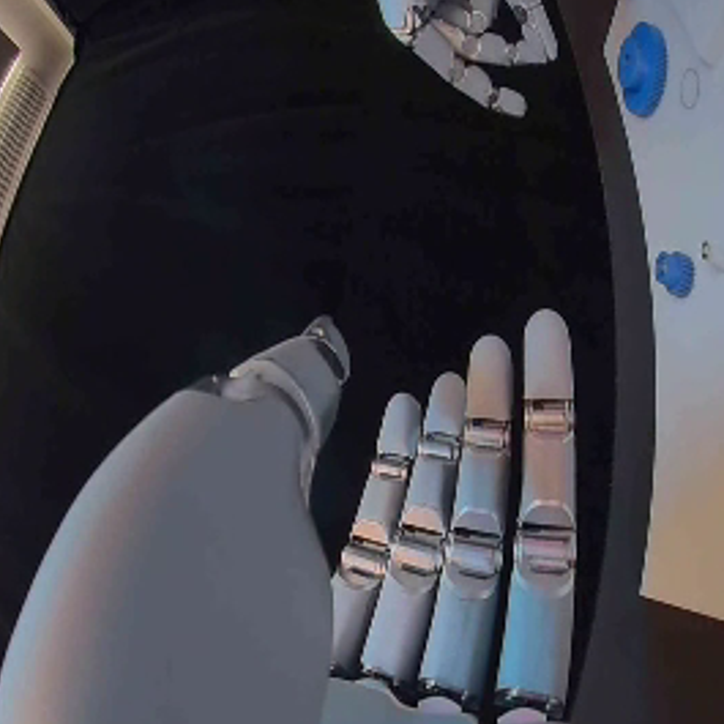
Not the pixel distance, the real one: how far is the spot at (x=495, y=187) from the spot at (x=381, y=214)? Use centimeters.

23.5cm.

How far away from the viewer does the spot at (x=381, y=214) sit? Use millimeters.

725mm.

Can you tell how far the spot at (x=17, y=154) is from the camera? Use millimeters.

989mm.

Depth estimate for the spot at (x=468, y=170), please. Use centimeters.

73.7cm.

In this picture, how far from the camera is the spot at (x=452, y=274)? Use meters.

0.672m.

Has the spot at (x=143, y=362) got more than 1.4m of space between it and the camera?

No.

